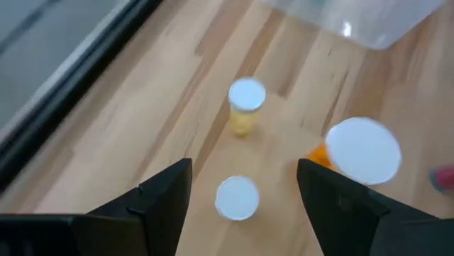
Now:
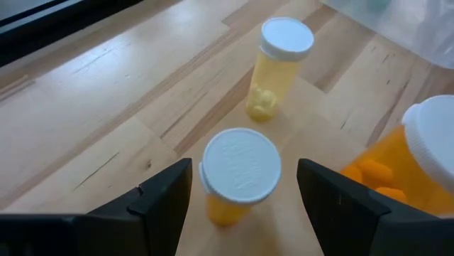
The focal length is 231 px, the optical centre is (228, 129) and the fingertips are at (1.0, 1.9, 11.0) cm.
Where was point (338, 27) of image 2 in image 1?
[288, 31]
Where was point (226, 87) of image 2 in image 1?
[212, 115]
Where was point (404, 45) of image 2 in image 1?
[343, 35]
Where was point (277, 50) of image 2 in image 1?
[241, 110]
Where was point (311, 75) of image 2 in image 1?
[274, 83]
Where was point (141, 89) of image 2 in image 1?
[153, 133]
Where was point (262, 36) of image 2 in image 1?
[230, 99]
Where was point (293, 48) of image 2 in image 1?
[252, 106]
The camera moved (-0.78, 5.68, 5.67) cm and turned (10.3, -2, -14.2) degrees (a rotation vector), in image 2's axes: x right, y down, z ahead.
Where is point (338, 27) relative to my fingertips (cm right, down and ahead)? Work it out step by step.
Match in image 1: (288, 31)
Lens distortion: small
With the camera's turn undone = (288, 31) rotated by (-10.3, 2, 14.2) degrees = (310, 93)
Parallax in y = 93 − 27 = 66 px
Pixels from centre = 93 − 129 = -36 px
Depth = (focal length × move down − pixels from centre × move ahead) ÷ parallax = (231 × 5.68 − (-36) × 5.67) ÷ 66 = (1312.08 − (-204.12)) ÷ 66 = 1516.2 ÷ 66 = 23.0 cm
Right of the camera ≈ 11.1 cm
Down from the camera ≈ -10.3 cm
From the fingertips = (right, down, depth) − fingertips = (11.1, -10.3, 23.0) − (1.0, 1.9, 11.0) = (10.1, -12.2, 12.0) cm
Between the fingers? no
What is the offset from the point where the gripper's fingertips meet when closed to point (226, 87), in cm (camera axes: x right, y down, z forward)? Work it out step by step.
Match in image 1: (212, 115)
Lens distortion: small
With the camera's turn undone = (212, 115) rotated by (-10.3, 2, 14.2) degrees = (219, 154)
Parallax in y = 154 − 87 = 67 px
Pixels from centre = 154 − 129 = 25 px
Depth = (focal length × move down − pixels from centre × move ahead) ÷ parallax = (231 × 5.68 − 25 × 5.67) ÷ 67 = (1312.08 − 141.75) ÷ 67 = 1170.33 ÷ 67 = 17.5 cm
Right of the camera = (x − centre x) × depth ÷ focal length = (226 − 228) × 17.5 ÷ 231 = -0.2 cm
Down from the camera = (y − centre y) × depth ÷ focal length = (87 − 129) × 17.5 ÷ 231 = -3.2 cm
From the fingertips = (right, down, depth) − fingertips = (-0.2, -3.2, 17.5) − (1.0, 1.9, 11.0) = (-1.2, -5.1, 6.5) cm
Between the fingers? no
